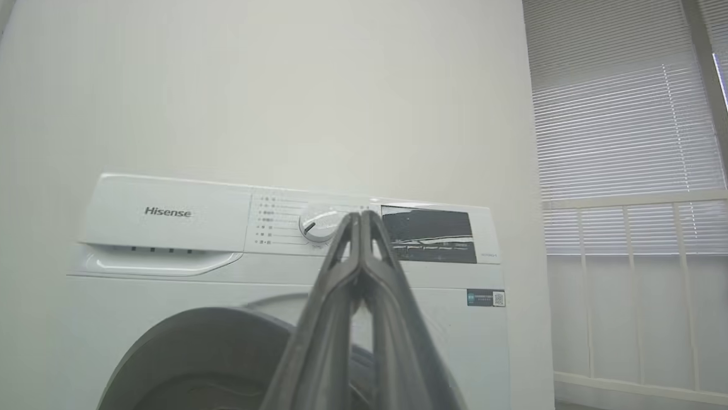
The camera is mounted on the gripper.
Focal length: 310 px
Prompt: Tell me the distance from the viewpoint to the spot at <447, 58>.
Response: 124.7 cm

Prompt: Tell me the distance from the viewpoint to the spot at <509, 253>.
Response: 116.5 cm

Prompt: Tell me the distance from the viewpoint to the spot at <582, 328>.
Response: 165.4 cm

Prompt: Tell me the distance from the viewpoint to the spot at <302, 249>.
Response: 43.2 cm

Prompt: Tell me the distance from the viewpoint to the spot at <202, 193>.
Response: 41.7 cm

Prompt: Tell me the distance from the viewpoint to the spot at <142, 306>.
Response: 37.1 cm

